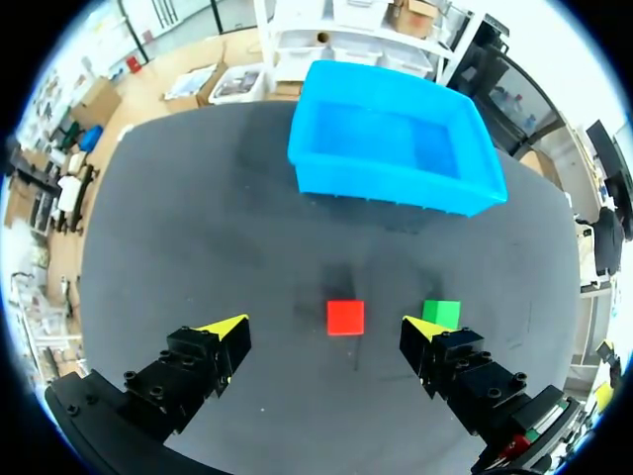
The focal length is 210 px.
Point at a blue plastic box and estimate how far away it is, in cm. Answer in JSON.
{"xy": [379, 134], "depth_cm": 24.1}
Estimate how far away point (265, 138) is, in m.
0.231
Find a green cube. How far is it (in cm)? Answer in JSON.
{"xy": [440, 312], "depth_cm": 17.1}
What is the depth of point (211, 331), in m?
0.079
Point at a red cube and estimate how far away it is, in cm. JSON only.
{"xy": [346, 314], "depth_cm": 16.7}
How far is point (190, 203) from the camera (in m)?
0.206
